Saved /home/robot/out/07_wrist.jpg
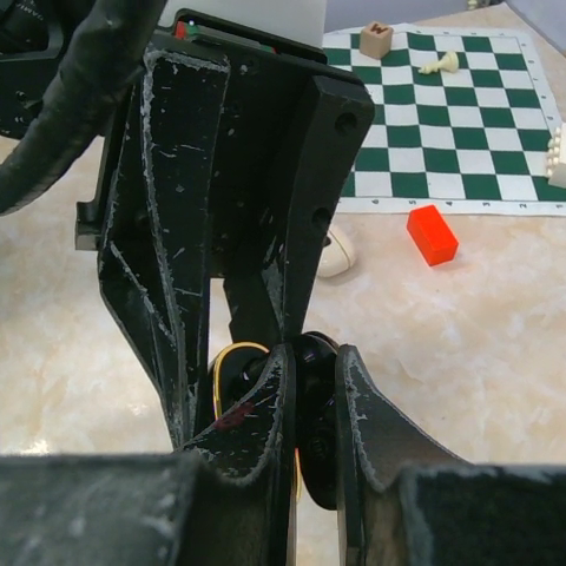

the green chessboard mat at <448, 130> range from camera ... 57.2 centimetres
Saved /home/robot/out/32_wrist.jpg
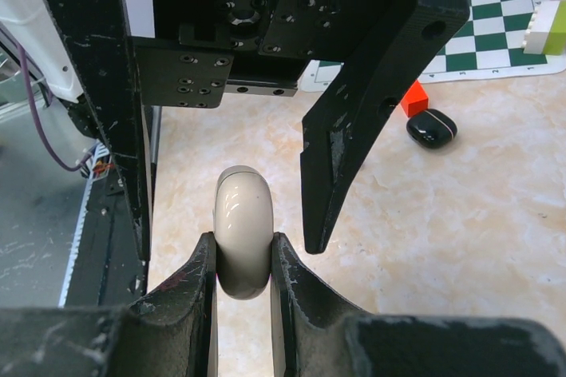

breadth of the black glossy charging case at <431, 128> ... 5.1 centimetres
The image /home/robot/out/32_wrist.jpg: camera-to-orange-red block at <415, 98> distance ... 43.1 centimetres
